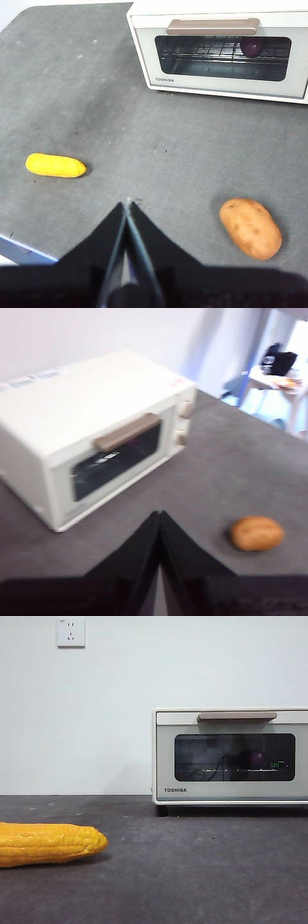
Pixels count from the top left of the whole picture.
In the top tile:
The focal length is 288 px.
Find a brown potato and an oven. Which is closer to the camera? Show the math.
Brown potato: at (250, 227), depth ≈ 38.2 cm
Oven: at (231, 48), depth ≈ 48.0 cm
Comparison: 38.2 < 48.0
Closer: brown potato
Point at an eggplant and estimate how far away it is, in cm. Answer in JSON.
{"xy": [250, 46], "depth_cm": 46.2}
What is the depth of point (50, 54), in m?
0.860
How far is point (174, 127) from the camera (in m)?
0.583
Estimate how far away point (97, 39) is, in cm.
83.8
